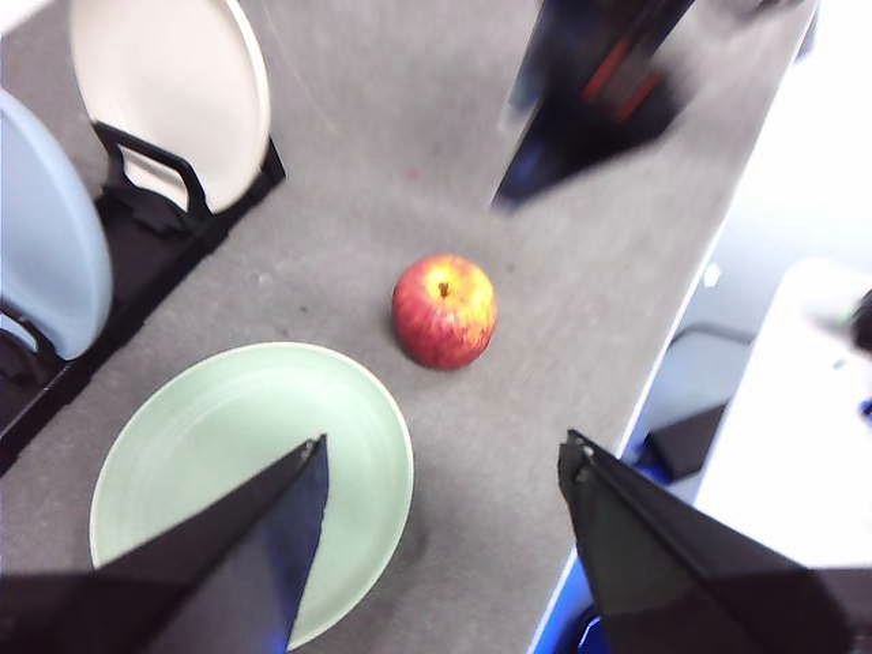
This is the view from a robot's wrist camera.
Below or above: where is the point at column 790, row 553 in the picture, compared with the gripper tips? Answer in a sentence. The point at column 790, row 553 appears below the gripper tips in the picture.
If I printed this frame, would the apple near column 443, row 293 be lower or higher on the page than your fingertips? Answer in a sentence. In the frame, the apple near column 443, row 293 appears higher than the fingertips.
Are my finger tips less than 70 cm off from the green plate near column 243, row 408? Yes.
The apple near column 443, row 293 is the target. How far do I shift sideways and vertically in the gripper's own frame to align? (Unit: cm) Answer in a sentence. The gripper should go 0.2 cm left and 4.9 cm down.
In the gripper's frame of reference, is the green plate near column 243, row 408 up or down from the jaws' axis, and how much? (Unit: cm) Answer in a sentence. The gripper should go 13.4 cm down.
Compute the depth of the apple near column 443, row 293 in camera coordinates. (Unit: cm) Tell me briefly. Looks like 40.7 cm.
